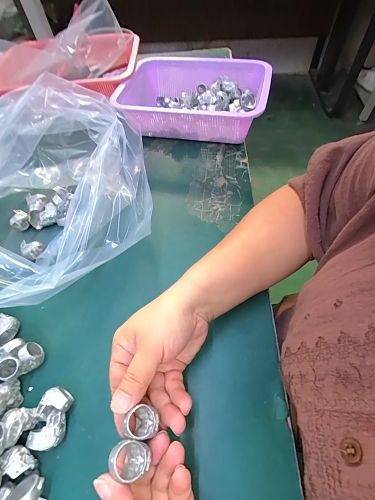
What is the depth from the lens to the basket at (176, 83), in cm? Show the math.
Opposite edges: (110, 97), (267, 102)
True size parallel to the image plane ≈ 29.2 cm
Size in the image = √((267 - 110)² + (102 - 97)²) = 157 px
Focal length ≈ 260 px
Depth = focal length · true size / size in the image = 260 · 29.2 / 157 = 48.4 cm
